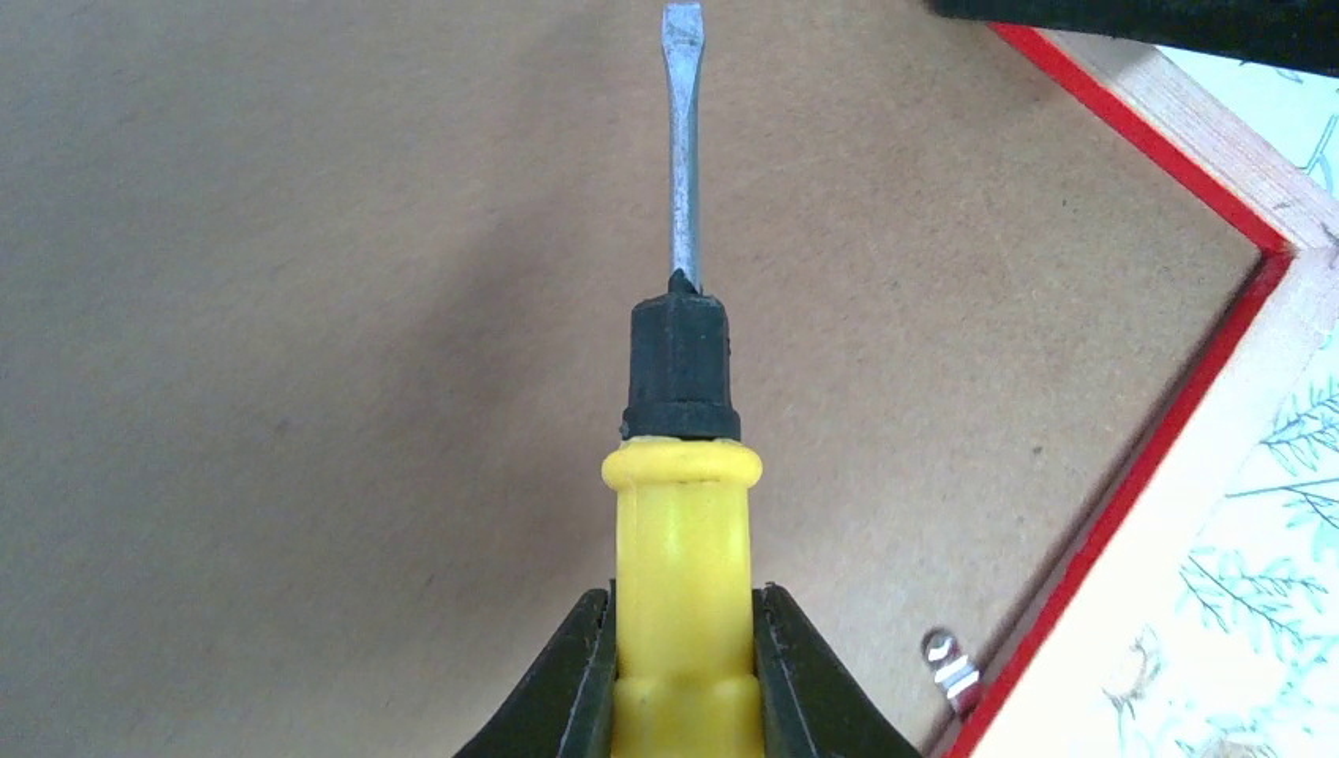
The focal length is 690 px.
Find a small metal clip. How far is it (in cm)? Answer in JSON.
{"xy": [956, 671], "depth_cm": 14.1}
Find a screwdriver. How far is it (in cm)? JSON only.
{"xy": [681, 472], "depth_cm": 7.5}
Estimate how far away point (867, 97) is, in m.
0.144
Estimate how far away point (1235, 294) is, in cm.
15.2
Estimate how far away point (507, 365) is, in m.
0.134
